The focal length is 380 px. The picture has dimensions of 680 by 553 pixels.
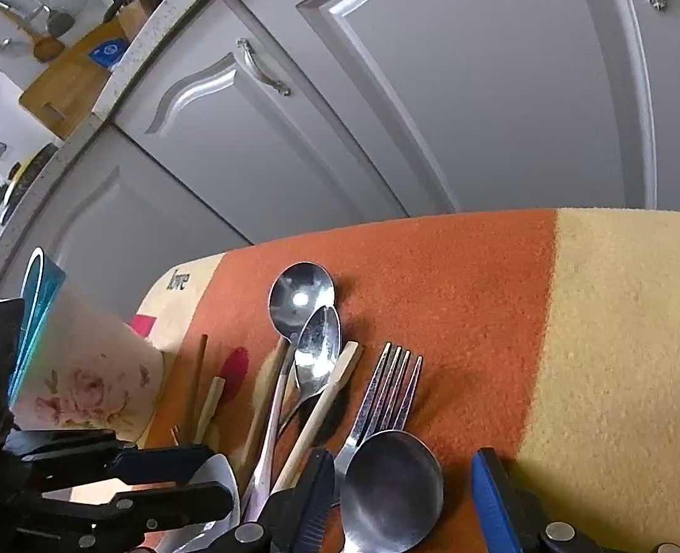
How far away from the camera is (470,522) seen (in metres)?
0.098

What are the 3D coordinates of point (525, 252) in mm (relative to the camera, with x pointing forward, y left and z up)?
(147, -76, 13)

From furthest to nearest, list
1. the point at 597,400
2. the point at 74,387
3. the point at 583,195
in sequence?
the point at 583,195 > the point at 74,387 > the point at 597,400

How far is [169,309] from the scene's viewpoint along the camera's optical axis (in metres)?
0.348

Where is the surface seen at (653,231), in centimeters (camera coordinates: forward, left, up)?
(11.6, -12.3, 2.6)

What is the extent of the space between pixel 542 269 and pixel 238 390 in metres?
0.169

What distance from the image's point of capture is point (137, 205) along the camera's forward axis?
0.726m

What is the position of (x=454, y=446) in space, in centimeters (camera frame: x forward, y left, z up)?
(11.8, -3.9, -5.8)

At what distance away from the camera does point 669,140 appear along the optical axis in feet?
0.943

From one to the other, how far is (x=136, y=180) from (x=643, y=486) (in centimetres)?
87.9

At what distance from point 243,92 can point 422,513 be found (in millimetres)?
565

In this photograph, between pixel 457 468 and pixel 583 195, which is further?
pixel 583 195

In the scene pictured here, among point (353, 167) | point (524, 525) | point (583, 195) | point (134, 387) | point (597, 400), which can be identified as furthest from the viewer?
point (353, 167)

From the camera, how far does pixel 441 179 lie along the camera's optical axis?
52.6 centimetres

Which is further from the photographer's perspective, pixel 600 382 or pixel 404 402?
pixel 404 402

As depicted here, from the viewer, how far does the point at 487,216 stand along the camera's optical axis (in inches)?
6.82

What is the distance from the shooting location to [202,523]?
0.149m

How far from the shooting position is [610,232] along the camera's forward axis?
0.129 metres

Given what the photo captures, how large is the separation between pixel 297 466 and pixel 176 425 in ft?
0.428

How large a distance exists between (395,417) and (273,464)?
6.6 centimetres

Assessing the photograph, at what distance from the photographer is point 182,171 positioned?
29.89 inches

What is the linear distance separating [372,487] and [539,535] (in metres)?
0.067

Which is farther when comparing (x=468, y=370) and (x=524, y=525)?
(x=468, y=370)
